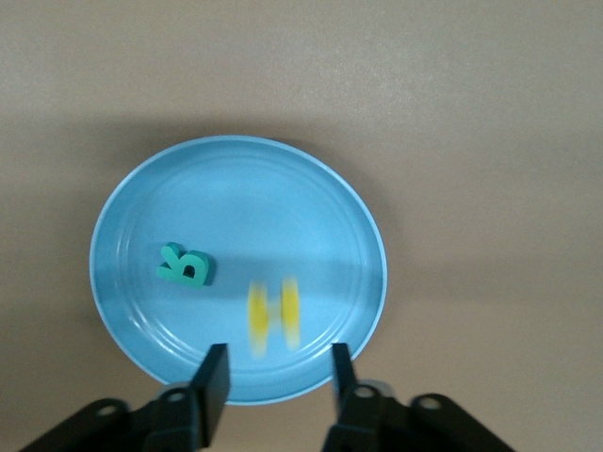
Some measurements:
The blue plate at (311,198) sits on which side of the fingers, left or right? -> right
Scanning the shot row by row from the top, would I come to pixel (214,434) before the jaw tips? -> no
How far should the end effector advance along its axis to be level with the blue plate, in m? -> 0.087 m
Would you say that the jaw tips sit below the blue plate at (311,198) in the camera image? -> yes
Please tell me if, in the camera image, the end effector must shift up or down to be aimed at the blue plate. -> up
